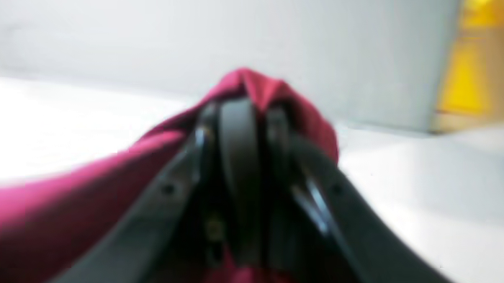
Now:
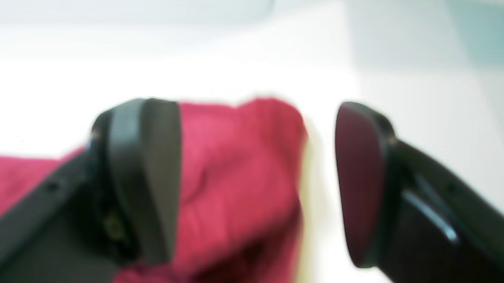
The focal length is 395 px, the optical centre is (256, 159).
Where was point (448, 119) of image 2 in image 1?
[487, 272]
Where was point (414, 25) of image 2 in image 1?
[466, 178]
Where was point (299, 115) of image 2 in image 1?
hidden
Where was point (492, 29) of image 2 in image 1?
out of view
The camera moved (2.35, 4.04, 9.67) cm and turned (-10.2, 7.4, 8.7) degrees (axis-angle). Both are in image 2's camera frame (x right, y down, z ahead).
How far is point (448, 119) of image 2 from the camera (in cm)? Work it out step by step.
Same point in image 1: (487, 272)
Lens distortion: small
With the camera's turn undone = (487, 272) rotated by (10.2, -7.4, -8.7) degrees = (426, 165)
Disparity in y = 165 − 119 = 46 px
Pixels from centre = 165 − 159 = 6 px
Depth = (focal length × move down − pixels from centre × move ahead) / disparity = (395 × 4.04 − 6 × 9.67) / 46 = (1595.8 − 58.02) / 46 = 1537.78 / 46 = 33.4 cm
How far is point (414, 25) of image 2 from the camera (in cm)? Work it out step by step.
Same point in image 1: (466, 178)
Lens distortion: small
With the camera's turn undone = (466, 178) rotated by (10.2, -7.4, -8.7) degrees = (402, 81)
Disparity in y = 81 − 25 = 56 px
Pixels from centre = 81 − 159 = -78 px
Depth = (focal length × move down − pixels from centre × move ahead) / disparity = (395 × 4.04 − (-78) × 9.67) / 56 = (1595.8 − (-754.26)) / 56 = 2350.06 / 56 = 42.0 cm
